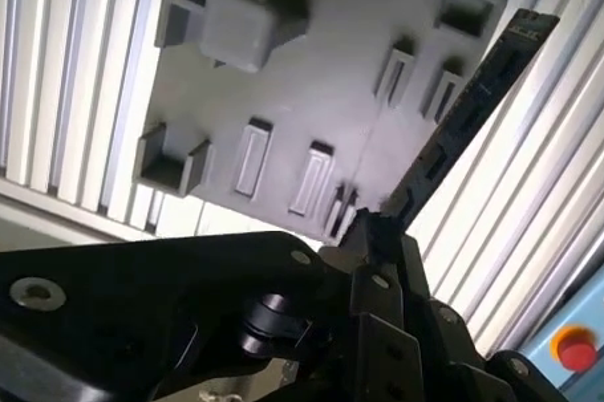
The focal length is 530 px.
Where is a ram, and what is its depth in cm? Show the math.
Location: (469, 106)
Edges: (397, 218), (540, 13)
Apparent size = √((540 − 397)² + (218 − 13)²) = 250 px
Physical size ≈ 6.9 cm
Distance = focal length × physical size / apparent size = 530 × 6.9 / 250 = 14.6 cm
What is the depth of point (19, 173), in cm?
41.0
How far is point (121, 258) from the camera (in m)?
0.084
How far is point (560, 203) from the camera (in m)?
0.409
